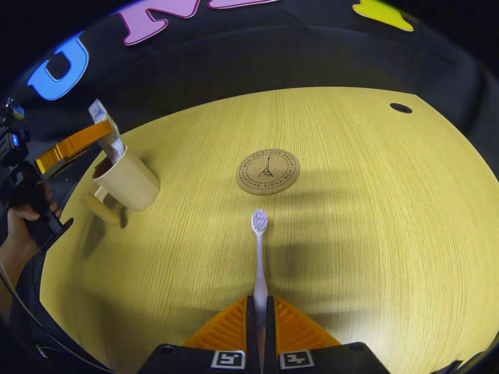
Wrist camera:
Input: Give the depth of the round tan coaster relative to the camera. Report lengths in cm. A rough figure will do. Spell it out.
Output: Twenty-eight centimetres.
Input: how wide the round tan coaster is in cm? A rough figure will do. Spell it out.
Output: Nine centimetres.
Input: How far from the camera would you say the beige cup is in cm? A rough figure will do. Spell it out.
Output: Twenty-five centimetres.
